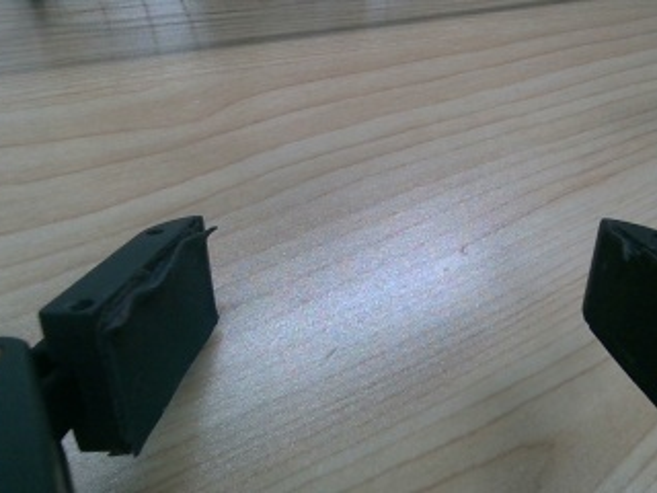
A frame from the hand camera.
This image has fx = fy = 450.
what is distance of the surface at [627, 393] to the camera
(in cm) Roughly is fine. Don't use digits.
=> Eleven centimetres.
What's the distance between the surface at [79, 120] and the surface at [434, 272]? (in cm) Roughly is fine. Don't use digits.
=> Eleven centimetres.
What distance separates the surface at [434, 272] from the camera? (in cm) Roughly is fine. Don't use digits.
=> Twelve centimetres.
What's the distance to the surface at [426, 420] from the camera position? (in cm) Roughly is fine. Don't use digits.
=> Ten centimetres.
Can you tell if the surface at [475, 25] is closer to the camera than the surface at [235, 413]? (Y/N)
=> N.
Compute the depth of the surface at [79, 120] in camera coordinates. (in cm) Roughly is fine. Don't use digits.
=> Thirteen centimetres.
